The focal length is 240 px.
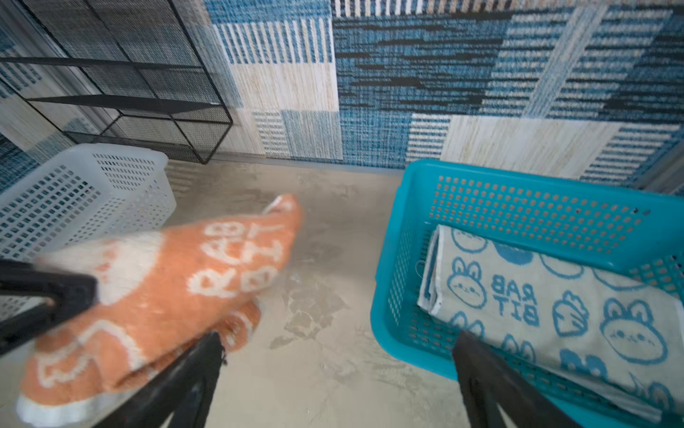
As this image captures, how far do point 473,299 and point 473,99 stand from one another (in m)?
0.307

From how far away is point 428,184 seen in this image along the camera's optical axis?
1.236 ft

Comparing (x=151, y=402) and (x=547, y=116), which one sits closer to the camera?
(x=151, y=402)

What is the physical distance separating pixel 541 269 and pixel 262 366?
1.277 feet

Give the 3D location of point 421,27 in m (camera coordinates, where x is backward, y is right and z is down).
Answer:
(-0.356, 0.124, -0.253)

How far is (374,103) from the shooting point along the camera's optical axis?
0.455 meters

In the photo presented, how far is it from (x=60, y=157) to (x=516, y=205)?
823mm

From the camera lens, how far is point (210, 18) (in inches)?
16.16

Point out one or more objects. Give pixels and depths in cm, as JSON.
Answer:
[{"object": "orange towel", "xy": [166, 296], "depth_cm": 14.2}, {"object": "folded teal-white rabbit towel", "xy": [555, 303], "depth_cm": 30.1}, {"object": "blue basket", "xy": [518, 177], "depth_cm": 33.2}]

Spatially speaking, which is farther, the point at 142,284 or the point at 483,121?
the point at 483,121

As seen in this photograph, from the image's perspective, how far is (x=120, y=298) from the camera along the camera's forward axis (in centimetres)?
13.5

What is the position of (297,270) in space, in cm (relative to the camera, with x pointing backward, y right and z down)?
(-39.6, -6.7, 9.2)

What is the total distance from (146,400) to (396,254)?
9.88 inches

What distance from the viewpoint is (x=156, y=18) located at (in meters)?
0.430

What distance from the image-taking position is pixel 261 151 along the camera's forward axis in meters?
0.602

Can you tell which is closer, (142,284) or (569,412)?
(142,284)

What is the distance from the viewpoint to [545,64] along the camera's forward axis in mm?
353

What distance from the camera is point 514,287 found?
0.311 m
